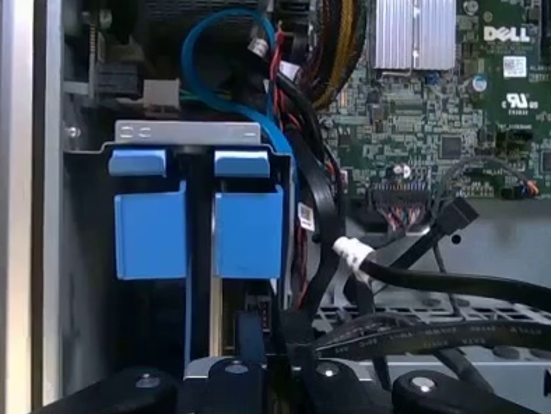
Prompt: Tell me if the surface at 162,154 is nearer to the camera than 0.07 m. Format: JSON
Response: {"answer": false}

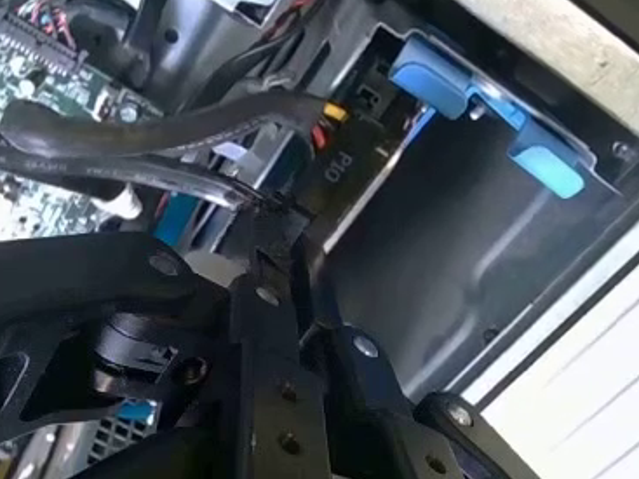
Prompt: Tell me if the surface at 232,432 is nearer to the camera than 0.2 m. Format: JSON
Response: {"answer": true}

